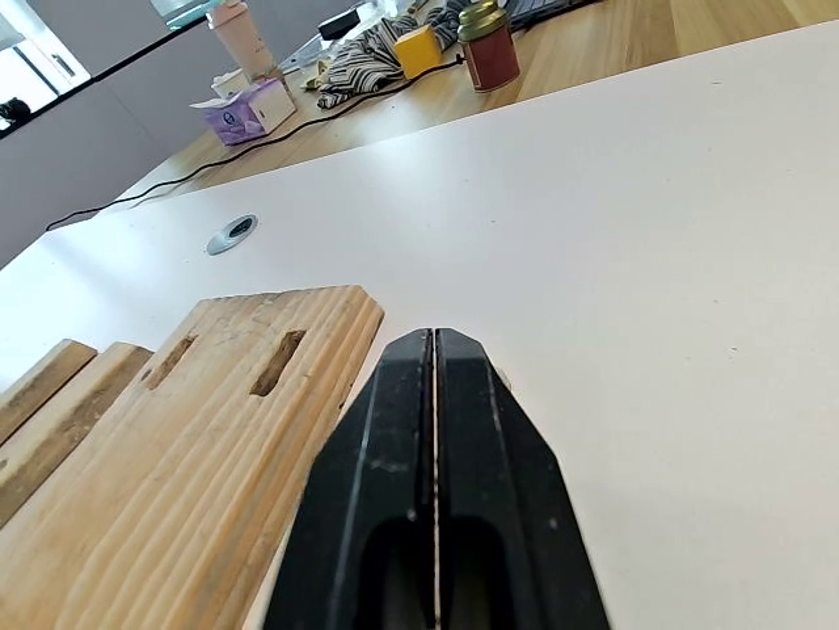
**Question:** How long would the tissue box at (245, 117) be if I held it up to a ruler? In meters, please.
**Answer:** 0.15 m.

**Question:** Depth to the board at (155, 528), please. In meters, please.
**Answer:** 0.15 m.

